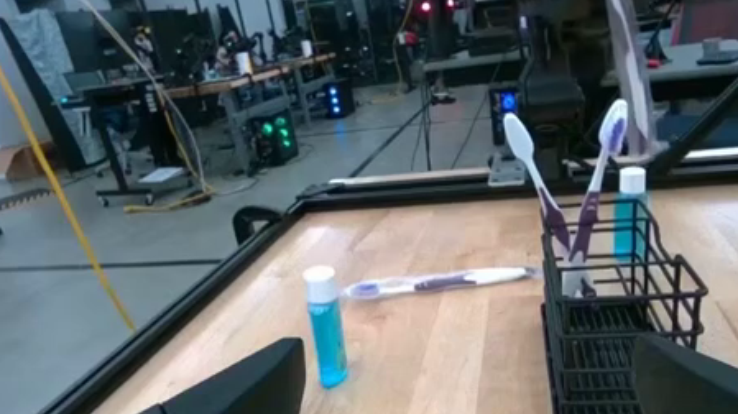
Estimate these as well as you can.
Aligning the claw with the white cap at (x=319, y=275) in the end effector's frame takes 8.1 cm left and 8.5 cm down.
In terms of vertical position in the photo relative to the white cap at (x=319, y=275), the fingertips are further down.
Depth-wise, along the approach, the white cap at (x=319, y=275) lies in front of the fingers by 26.1 cm.
